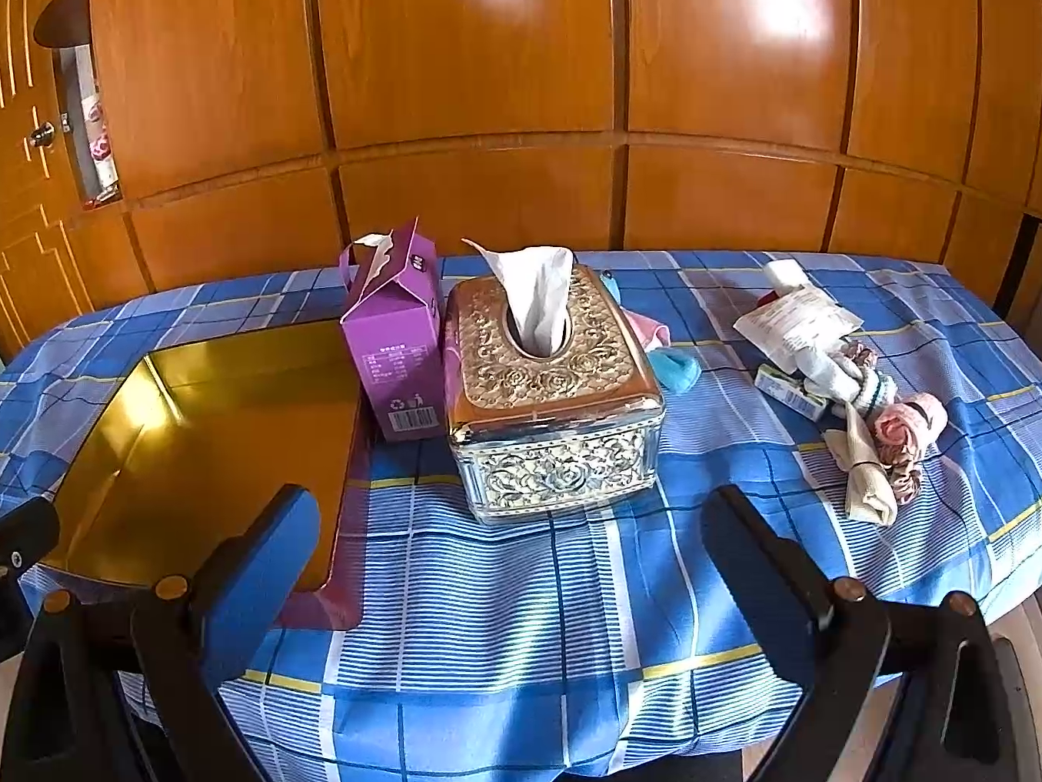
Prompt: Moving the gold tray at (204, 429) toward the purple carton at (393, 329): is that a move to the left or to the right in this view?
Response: right

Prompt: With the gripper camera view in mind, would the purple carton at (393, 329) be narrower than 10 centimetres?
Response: yes

